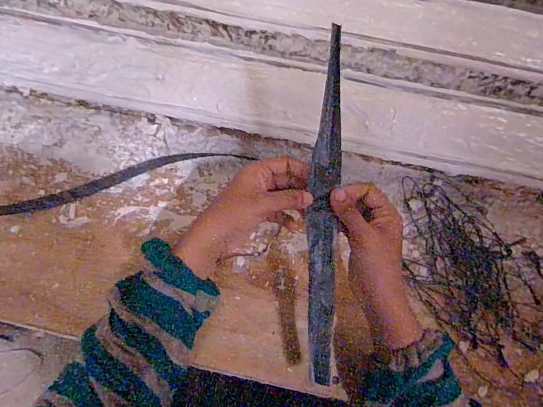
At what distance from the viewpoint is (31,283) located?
1.389ft

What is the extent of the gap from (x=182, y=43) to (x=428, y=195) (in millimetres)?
399

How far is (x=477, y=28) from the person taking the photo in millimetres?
612

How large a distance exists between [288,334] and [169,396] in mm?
135

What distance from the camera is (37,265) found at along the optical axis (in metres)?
0.433

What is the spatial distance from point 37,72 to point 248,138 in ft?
0.944

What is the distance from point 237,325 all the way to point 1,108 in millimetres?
436

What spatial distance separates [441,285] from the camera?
0.453 m

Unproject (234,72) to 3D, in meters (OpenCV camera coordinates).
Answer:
(-0.049, -0.175, 0.507)

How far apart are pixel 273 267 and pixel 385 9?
1.485 feet

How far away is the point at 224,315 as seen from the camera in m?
0.420

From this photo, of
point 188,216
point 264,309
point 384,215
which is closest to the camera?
point 384,215

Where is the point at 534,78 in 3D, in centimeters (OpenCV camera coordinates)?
(39.1, -18.7, 56.9)

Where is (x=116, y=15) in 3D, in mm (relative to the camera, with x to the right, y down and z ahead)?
(-247, -301, 612)

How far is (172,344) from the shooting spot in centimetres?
38.0

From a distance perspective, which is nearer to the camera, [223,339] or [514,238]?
[223,339]

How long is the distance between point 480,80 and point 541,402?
17.23 inches

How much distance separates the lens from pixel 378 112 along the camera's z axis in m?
0.502

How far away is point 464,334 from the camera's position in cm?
43.1

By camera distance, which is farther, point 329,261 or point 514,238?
point 514,238

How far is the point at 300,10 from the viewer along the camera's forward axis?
0.604m

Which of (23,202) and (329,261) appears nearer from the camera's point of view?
(329,261)

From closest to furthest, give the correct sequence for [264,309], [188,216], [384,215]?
1. [384,215]
2. [264,309]
3. [188,216]
